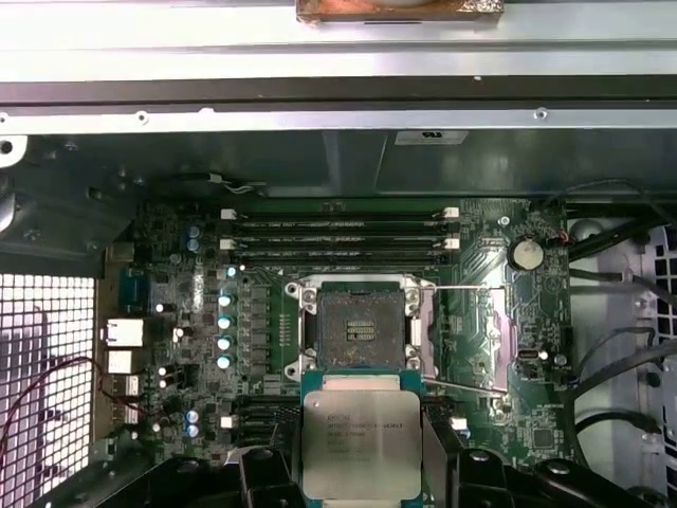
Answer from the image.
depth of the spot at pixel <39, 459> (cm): 20.8
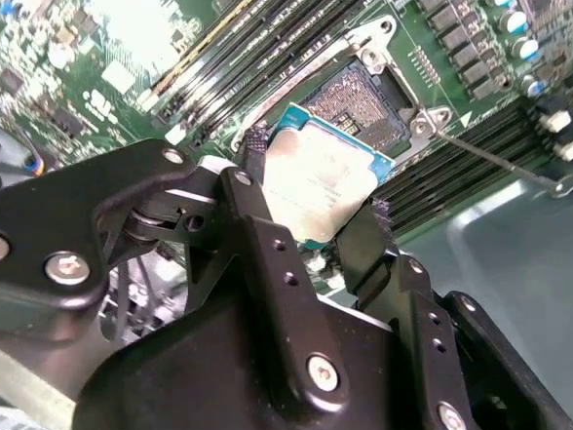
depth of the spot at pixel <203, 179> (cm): 11.0
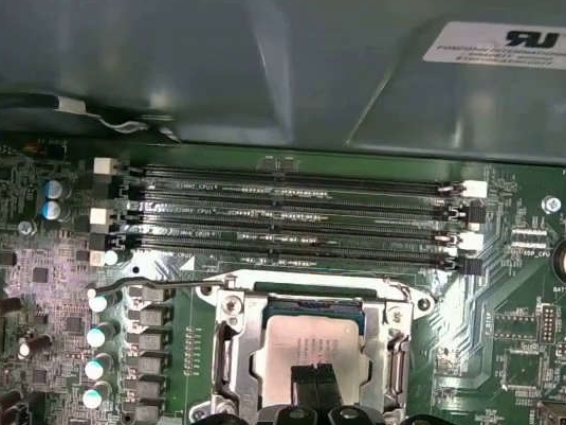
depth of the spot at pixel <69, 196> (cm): 18.6
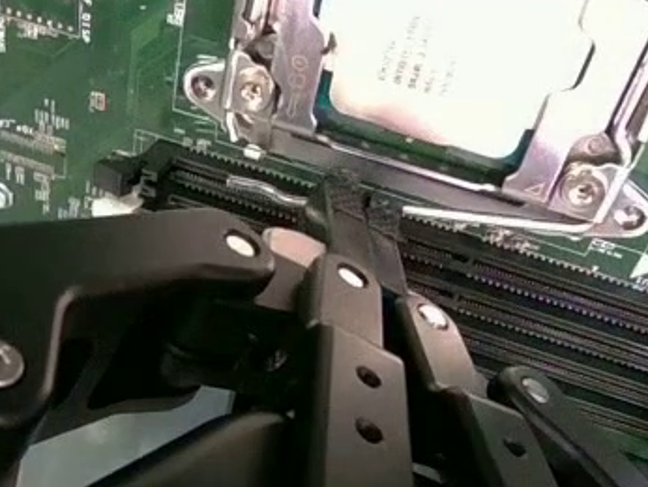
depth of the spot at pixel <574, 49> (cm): 13.6
